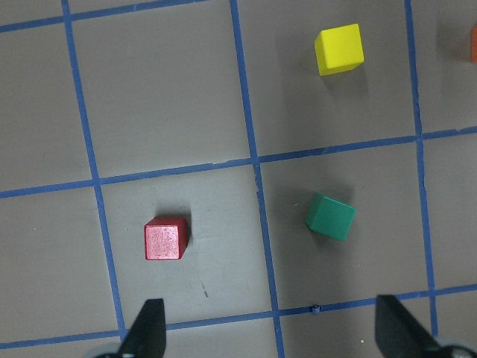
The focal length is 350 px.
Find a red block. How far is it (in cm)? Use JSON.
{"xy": [166, 239], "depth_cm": 47.4}
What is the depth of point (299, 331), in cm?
53.5
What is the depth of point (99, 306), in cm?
53.4
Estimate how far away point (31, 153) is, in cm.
51.1
